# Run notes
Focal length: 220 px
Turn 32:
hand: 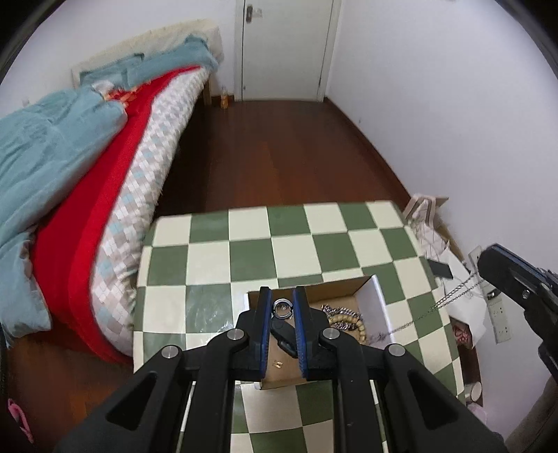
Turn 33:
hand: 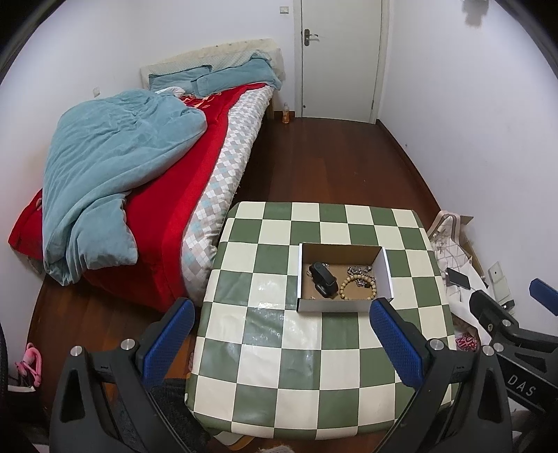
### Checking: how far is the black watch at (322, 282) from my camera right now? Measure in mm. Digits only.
420

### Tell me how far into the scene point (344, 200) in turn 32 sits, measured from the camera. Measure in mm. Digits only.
1122

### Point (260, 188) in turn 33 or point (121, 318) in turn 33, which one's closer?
point (121, 318) in turn 33

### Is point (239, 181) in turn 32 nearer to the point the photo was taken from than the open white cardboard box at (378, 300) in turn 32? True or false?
false

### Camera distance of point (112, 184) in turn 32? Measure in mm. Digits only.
390

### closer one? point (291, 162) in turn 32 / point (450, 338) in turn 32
point (450, 338) in turn 32

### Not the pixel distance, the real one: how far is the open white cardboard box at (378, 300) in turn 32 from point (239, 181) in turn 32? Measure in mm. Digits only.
1016

